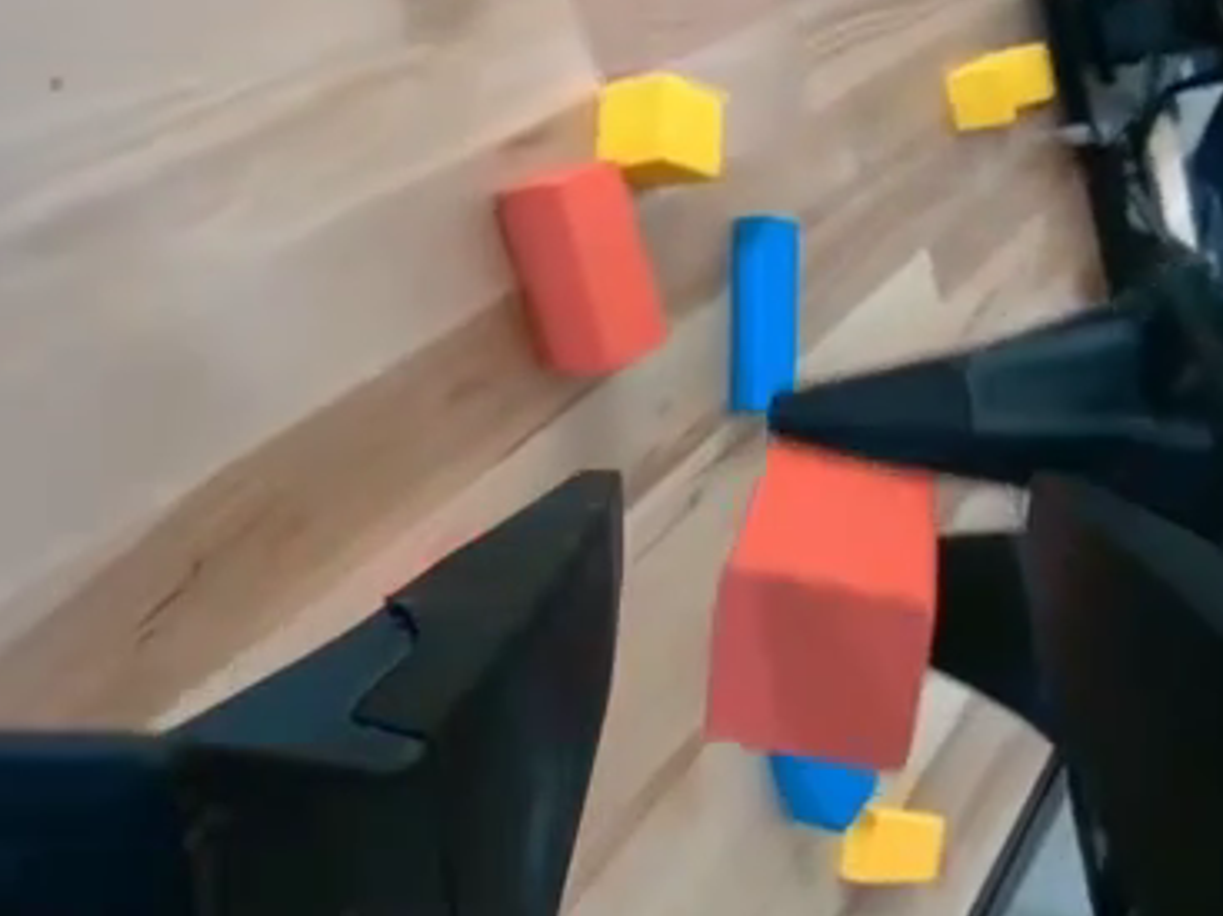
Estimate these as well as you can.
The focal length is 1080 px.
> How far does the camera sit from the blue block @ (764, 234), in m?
~0.421 m
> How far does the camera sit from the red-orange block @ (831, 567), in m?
~0.152 m
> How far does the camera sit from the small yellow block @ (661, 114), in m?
~0.356 m
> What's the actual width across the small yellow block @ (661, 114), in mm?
~42 mm
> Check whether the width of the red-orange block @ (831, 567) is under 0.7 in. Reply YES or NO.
NO
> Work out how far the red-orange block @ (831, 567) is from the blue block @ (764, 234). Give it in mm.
~279 mm
